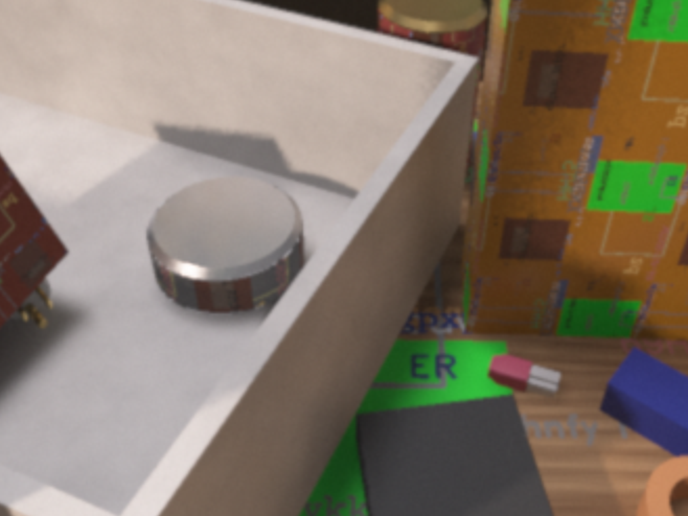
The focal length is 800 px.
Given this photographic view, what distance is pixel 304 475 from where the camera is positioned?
0.36m

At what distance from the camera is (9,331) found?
0.45 metres

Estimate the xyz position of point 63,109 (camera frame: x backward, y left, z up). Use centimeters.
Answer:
(-59.2, 20.0, 10.7)

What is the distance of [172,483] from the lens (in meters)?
0.24

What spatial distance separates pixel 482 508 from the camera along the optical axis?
13.50 inches

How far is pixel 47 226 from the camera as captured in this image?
0.41 m

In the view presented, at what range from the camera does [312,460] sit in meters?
0.36

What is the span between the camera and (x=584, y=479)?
0.38 meters

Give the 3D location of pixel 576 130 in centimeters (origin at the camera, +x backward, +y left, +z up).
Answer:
(-34.2, -10.2, 5.6)

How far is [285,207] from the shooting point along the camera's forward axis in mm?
460

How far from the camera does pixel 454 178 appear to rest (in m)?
0.46
